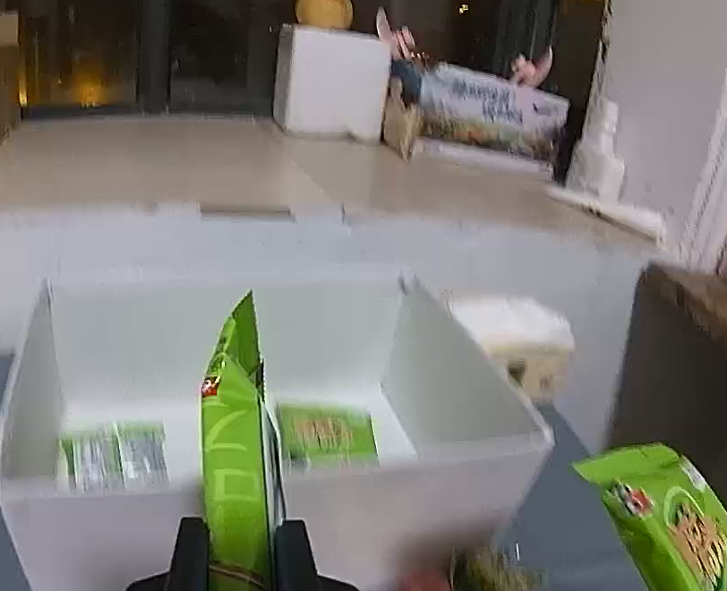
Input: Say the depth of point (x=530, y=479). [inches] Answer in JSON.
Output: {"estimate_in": 11.8}
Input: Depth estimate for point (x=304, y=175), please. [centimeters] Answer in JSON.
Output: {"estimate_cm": 65.1}
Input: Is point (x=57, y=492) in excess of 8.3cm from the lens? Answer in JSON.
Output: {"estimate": true}
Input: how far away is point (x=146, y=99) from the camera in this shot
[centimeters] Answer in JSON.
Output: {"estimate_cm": 91.1}
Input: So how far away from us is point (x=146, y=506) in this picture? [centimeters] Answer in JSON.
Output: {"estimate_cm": 20.4}
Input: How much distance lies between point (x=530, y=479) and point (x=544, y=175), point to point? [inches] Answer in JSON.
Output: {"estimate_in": 31.3}
